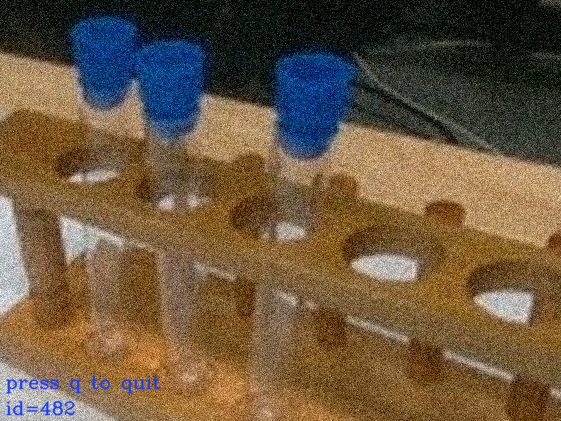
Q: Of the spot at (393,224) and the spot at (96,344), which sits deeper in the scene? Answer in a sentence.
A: That would be the spot at (96,344).
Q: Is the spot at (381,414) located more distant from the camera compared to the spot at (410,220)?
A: Yes
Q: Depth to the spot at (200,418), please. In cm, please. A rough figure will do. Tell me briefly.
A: Somewhere near 27 centimetres.
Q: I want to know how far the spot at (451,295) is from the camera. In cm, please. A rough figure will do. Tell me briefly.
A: Approximately 20 centimetres.
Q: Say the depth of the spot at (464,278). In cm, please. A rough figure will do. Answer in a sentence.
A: Its depth is about 21 centimetres.
